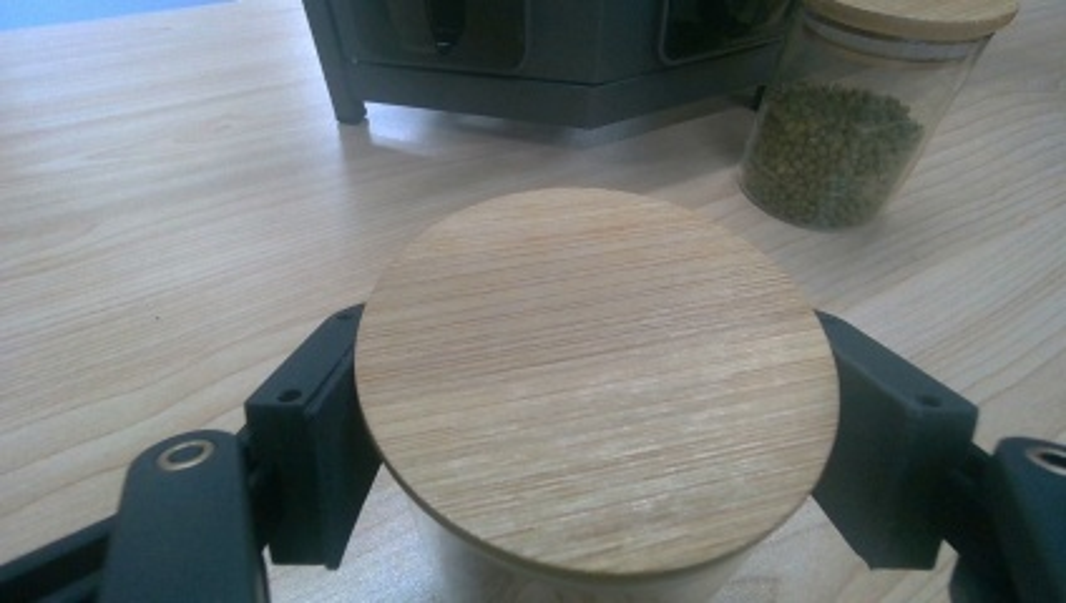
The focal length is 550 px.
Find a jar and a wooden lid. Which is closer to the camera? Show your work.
Jar: at (878, 56), depth ≈ 18.1 cm
Wooden lid: at (597, 370), depth ≈ 7.0 cm
Compare the depths: 7.0 < 18.1
Closer: wooden lid
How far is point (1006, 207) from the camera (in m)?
0.24
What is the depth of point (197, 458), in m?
0.06
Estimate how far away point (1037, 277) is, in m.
0.21
